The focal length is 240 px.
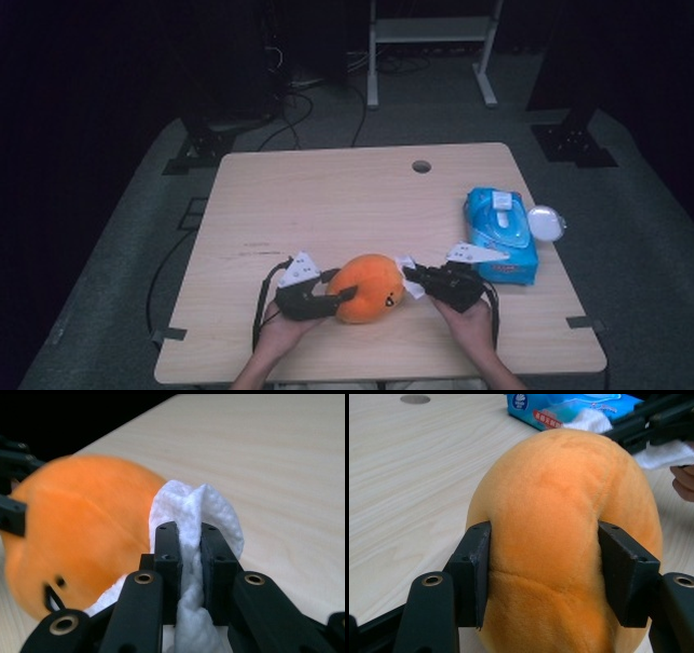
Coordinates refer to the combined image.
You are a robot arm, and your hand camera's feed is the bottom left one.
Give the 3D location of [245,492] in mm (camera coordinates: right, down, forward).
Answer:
(77, -33, 253)

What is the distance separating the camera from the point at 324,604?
151mm

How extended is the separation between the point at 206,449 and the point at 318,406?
17.9 cm

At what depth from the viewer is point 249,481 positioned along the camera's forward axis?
26.6cm

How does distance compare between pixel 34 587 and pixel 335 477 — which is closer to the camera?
pixel 34 587

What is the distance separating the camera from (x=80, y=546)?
116mm

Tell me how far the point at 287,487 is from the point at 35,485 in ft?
0.739

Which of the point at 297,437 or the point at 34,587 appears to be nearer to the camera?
the point at 34,587

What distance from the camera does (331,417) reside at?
324 mm

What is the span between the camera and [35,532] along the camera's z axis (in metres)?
0.128

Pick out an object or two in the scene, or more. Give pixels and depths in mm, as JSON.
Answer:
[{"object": "white wipe", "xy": [196, 534], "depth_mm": 95}]

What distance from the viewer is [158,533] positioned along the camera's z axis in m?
0.091

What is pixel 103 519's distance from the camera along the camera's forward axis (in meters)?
0.115

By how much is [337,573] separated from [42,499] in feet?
0.622

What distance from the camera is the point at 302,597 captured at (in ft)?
0.518

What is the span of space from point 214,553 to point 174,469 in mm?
268

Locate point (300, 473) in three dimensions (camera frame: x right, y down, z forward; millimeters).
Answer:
(135, -53, 253)

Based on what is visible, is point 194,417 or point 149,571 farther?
point 194,417
